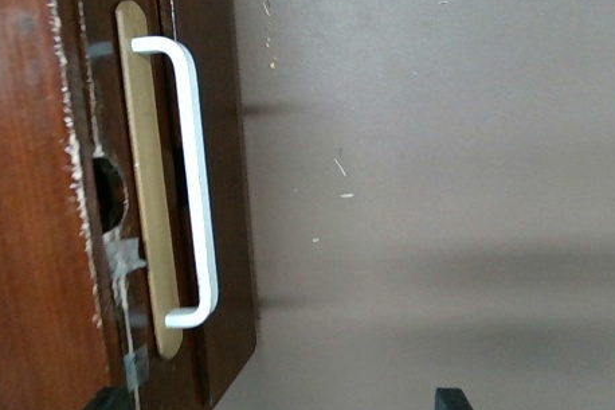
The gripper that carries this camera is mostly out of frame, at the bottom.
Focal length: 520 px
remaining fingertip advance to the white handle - 0.130 m.
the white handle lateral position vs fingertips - 0.064 m left.
